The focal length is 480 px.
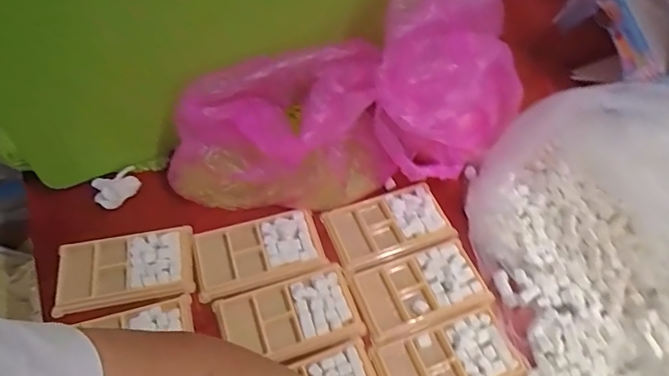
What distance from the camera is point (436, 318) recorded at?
0.494 meters

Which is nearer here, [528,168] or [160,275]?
[160,275]

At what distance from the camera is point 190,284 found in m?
0.512

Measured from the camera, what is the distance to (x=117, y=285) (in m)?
0.504

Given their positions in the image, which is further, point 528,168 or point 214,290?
point 528,168

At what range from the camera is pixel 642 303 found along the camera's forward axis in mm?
496

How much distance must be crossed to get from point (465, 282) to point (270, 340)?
212 mm

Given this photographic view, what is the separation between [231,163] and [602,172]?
1.348ft

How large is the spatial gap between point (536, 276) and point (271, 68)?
35.7 cm

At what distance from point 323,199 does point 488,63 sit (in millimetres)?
231

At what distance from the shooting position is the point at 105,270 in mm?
509

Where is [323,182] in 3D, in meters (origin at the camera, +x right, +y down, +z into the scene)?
(-0.012, -0.006, 0.557)

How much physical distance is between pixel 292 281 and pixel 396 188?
17.3 cm

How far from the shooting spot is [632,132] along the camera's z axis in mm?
504

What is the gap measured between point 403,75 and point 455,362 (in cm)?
29.1

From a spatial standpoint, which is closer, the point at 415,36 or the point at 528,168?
the point at 415,36

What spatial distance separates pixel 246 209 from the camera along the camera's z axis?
569mm

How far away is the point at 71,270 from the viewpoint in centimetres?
53.6

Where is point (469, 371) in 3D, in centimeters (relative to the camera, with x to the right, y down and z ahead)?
(12.9, 17.6, 46.3)

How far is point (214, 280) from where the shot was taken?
0.507 m

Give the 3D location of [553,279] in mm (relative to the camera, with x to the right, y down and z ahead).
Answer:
(231, 97, 511)
